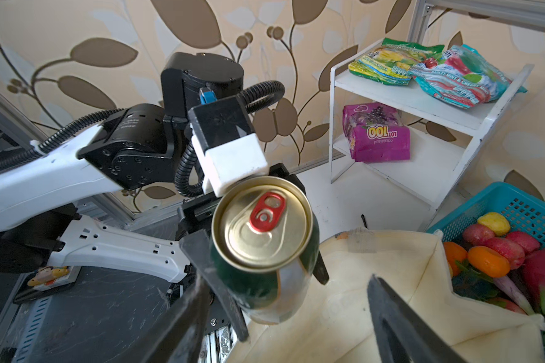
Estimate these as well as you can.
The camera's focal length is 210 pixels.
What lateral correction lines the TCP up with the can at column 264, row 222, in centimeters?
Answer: Left 1.1 cm
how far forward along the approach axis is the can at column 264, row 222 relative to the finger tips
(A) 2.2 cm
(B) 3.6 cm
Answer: (A)
